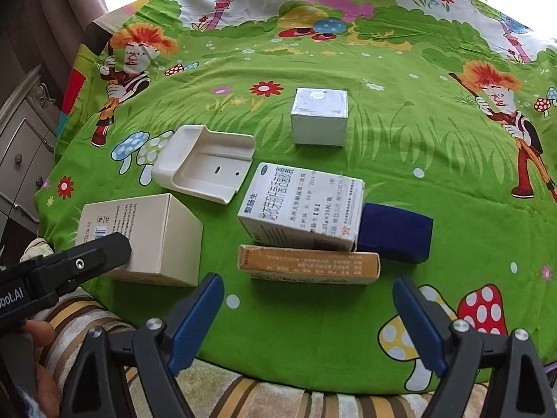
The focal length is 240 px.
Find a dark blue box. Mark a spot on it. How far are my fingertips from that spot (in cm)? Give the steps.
Where the fingertips would meet: pixel (311, 275), depth ≈ 12.9 cm
Dark blue box: pixel (394, 234), depth ≈ 13.9 cm
Ahead = object depth - fingertip depth = 13.9 - 12.9 = 1.0 cm
Right of the fingertips ≈ 5.1 cm
Down from the fingertips ≈ -2.2 cm
Distance = sqrt(ahead^2 + right^2 + down^2) = sqrt(1.0^2 + 5.1^2 + (-2.2)^2) = 5.6 cm
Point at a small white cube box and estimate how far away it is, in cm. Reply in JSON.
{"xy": [319, 116], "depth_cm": 17.3}
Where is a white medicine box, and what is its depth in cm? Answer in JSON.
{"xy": [302, 210], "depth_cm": 13.0}
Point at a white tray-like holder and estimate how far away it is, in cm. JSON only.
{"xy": [205, 166], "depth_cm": 19.5}
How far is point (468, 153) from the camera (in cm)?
19.6
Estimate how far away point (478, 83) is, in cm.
25.3
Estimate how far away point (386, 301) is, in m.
0.14
